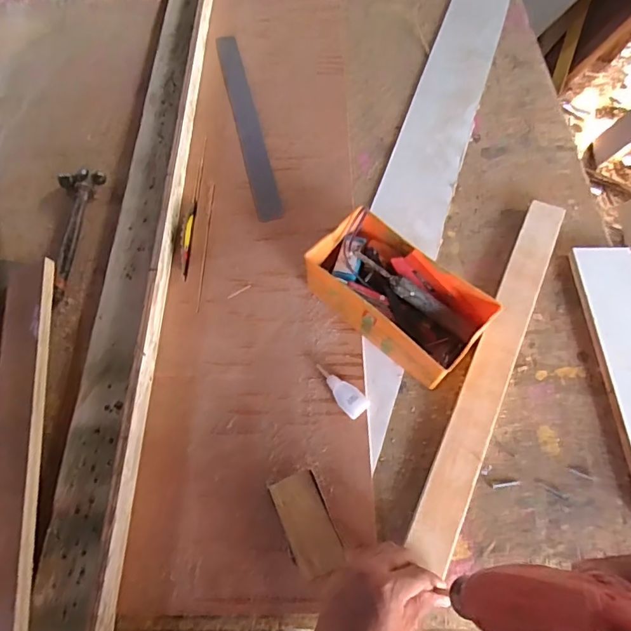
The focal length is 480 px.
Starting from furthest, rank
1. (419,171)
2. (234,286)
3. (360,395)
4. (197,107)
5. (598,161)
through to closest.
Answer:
(598,161)
(197,107)
(419,171)
(234,286)
(360,395)

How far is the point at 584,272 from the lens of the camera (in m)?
0.684

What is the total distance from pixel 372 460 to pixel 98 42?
3.255 ft

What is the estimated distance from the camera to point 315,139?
2.819ft

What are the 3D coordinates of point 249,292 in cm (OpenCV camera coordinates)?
(-9.8, -3.4, 71.9)

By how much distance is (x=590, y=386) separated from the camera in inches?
25.00

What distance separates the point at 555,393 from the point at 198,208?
60.3 cm

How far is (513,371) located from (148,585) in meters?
0.516

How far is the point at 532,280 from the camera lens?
68.3 cm

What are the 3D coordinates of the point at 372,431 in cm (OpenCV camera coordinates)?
(7.3, 14.8, 61.5)

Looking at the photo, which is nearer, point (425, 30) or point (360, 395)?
point (360, 395)

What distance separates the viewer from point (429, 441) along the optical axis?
614 mm

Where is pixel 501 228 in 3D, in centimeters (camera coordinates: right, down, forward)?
(29.2, -13.6, 76.0)

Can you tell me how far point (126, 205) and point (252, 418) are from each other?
41.6 cm

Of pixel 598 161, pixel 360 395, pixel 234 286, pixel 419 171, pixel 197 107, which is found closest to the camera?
pixel 360 395

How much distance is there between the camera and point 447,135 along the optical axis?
2.799 feet

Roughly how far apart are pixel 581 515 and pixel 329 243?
1.473ft

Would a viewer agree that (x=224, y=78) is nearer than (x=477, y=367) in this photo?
No

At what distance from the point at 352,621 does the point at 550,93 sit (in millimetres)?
920

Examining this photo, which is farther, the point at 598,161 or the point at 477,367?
the point at 598,161

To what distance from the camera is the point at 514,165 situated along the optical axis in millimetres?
816

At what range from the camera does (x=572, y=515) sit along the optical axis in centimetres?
56.1

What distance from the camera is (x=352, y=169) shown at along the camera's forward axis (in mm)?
824
